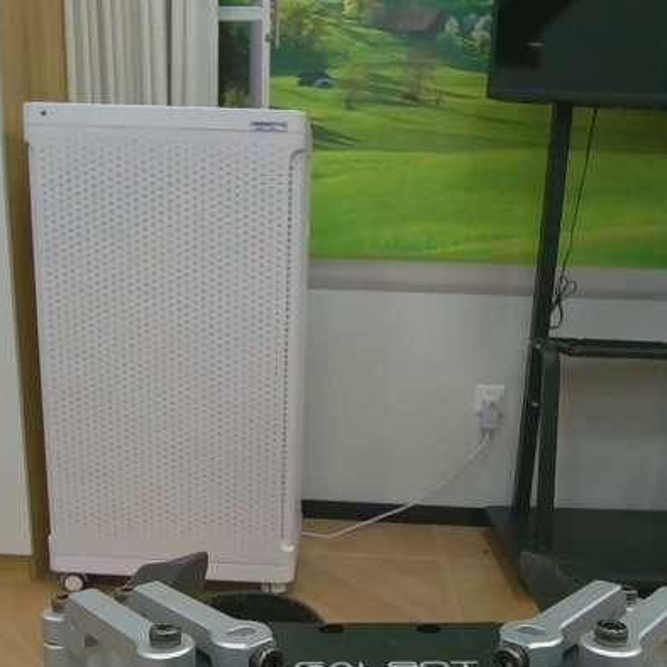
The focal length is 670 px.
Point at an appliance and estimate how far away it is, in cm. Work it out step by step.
Position in the image: (168, 336)
Opposite edges: (40, 341), (304, 344)
Apparent size = sqrt((304 - 40)**2 + (344 - 341)**2) = 264 px
Real size ~ 56.3 cm
Distance = focal length * real size / apparent size = 670 * 56.3 / 264 = 142.9 cm
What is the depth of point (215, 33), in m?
1.66
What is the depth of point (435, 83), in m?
1.74
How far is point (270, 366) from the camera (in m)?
1.40
